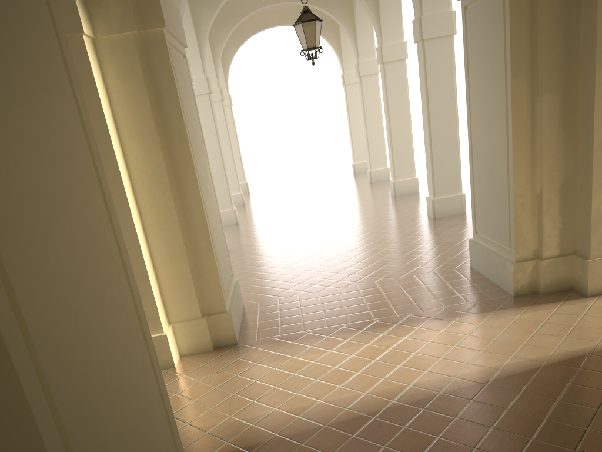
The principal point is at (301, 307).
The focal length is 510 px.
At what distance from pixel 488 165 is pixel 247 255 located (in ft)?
18.4

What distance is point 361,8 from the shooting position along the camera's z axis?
16340 millimetres

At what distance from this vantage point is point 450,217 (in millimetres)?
11199

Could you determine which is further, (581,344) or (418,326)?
(418,326)

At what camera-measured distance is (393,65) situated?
13822 millimetres

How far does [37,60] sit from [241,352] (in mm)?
4309

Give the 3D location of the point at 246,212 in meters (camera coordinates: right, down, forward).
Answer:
(-1.77, -3.10, 16.72)

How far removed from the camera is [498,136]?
620 cm

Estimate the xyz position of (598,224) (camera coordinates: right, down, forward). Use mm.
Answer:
(3368, -946, 5823)

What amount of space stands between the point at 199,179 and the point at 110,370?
4.00m

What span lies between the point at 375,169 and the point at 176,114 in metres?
13.8

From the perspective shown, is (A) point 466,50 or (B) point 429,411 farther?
(A) point 466,50

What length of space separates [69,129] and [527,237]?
5420 mm

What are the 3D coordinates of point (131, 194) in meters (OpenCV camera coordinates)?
(-1.85, -1.24, 5.61)

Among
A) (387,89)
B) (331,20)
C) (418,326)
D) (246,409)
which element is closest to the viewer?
(246,409)

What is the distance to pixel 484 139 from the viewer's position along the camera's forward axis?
664 cm

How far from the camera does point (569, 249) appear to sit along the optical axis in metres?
6.22

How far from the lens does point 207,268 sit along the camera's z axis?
6.15 m

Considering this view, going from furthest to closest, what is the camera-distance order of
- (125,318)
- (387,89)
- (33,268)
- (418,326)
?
(387,89) → (418,326) → (125,318) → (33,268)

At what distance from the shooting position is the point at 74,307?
2122 millimetres

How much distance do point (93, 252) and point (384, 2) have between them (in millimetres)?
13517

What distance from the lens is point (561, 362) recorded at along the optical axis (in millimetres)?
4760

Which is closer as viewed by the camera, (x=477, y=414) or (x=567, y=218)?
(x=477, y=414)
